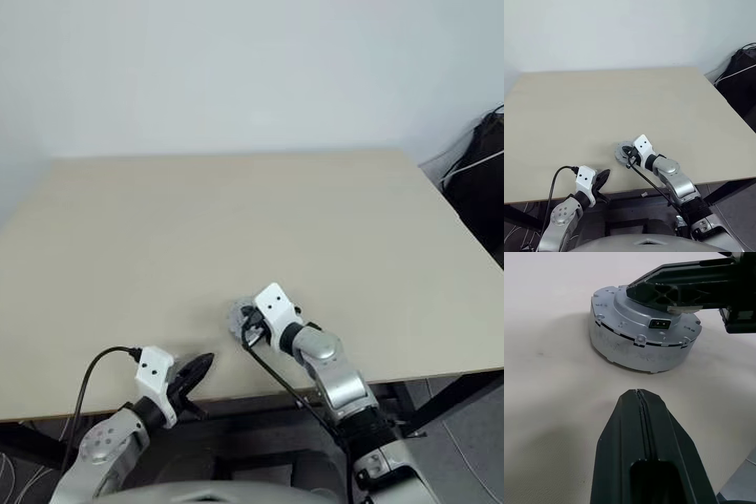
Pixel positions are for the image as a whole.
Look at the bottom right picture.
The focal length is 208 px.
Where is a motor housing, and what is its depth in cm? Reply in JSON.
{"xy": [634, 354], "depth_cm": 16.1}
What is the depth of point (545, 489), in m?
0.096
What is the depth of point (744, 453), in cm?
13.8
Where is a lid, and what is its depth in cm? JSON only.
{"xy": [645, 325], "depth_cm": 15.8}
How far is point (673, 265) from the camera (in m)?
0.137
